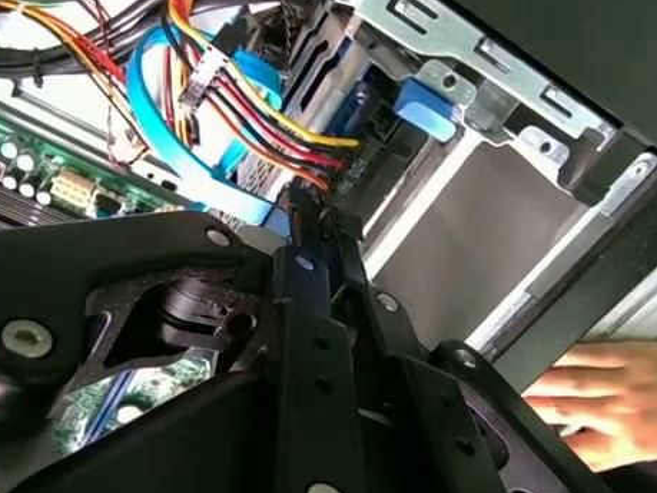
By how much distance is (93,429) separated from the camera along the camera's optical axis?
0.396 meters

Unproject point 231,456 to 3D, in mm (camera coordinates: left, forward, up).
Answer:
(13, 72, -27)

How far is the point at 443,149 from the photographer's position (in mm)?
176

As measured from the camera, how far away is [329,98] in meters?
0.169

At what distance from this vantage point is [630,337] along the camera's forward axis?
1.438 feet

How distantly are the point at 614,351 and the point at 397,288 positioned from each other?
224 mm

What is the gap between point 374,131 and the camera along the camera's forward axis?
166 mm

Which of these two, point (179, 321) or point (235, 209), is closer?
point (179, 321)

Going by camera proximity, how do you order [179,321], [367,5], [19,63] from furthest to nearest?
[19,63] > [367,5] > [179,321]

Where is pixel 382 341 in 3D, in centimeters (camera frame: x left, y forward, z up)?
(-1.1, 11.2, -1.9)

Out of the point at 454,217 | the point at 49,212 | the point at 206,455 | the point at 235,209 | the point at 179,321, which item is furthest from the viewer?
the point at 49,212

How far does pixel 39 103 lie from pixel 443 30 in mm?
237

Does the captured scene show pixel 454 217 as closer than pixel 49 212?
Yes

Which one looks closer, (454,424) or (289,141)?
(454,424)

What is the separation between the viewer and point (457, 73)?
15.7 cm

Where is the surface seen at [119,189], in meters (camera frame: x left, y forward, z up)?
(0.118, 0.312, 0.032)

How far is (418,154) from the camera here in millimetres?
174

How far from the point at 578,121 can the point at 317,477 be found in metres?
0.128

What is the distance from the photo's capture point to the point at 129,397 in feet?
1.277

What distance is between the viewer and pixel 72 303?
0.244 ft

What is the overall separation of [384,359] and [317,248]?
0.125 feet
